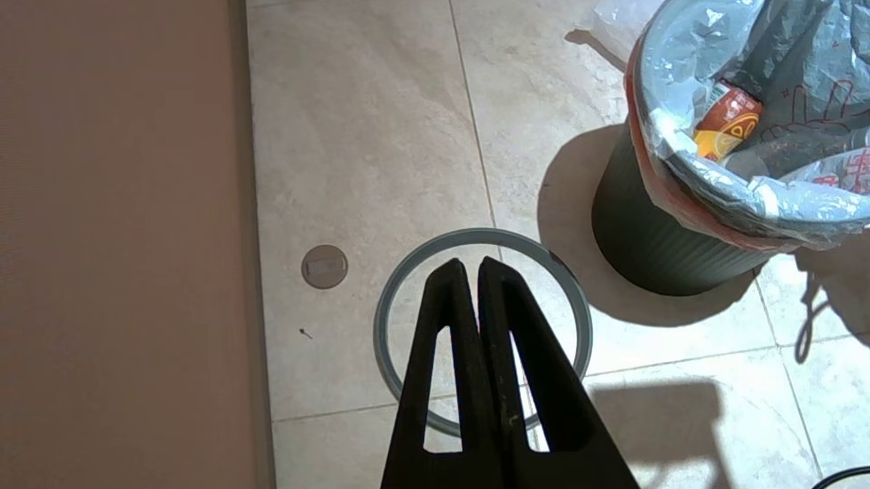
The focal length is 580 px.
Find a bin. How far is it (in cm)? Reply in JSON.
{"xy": [639, 233], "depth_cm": 60.6}
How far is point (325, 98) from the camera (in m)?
0.801
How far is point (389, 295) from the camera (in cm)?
70.6
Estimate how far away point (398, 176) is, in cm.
76.0
